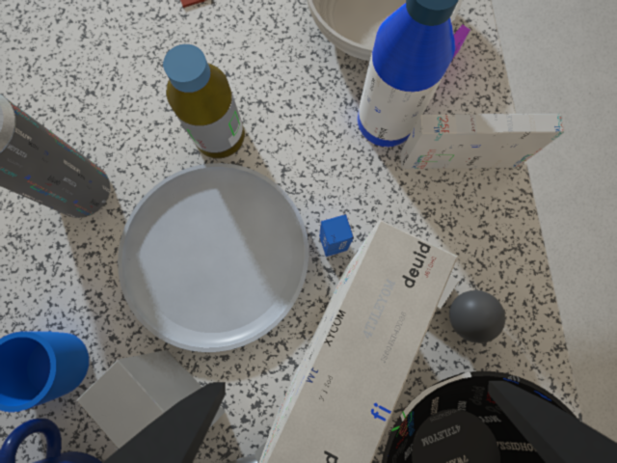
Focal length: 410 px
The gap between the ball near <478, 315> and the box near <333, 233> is 9.7 cm.
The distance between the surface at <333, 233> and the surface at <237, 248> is 9.9 cm.
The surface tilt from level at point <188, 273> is 0 deg.
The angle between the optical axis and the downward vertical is 12 deg.
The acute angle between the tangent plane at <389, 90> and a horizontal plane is 90 deg.
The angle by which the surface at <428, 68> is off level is 65 deg.
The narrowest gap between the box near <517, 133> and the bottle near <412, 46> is 0.8 cm.
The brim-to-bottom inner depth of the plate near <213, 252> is 1.0 cm.
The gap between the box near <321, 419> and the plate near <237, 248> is 2.6 cm.
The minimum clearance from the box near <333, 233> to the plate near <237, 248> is 1.1 cm.
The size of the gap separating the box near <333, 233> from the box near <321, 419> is 1.7 cm.
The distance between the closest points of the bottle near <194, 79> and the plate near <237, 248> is 1.0 cm.
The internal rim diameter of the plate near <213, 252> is 15.9 cm.
